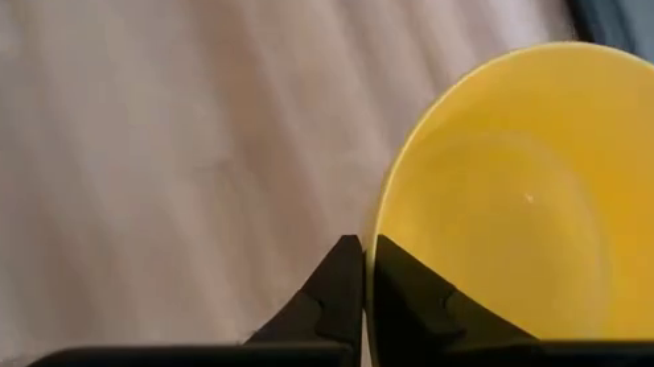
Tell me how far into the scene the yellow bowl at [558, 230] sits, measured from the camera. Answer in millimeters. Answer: 147
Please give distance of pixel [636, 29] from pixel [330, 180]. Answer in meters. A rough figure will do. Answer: 0.29
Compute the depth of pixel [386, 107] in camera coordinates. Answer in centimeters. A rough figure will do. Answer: 28
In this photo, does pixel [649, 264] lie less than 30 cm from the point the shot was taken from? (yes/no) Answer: yes
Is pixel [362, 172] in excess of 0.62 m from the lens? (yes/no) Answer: no
